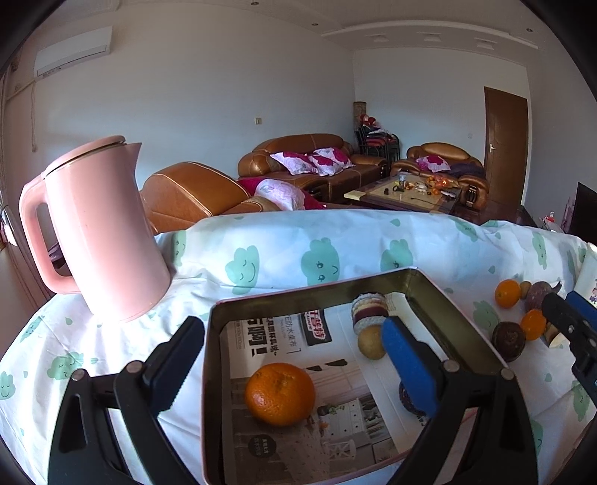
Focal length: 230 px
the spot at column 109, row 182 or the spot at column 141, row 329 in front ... the spot at column 109, row 182
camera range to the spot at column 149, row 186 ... 123.0 cm
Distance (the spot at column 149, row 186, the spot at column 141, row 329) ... 137.6 cm
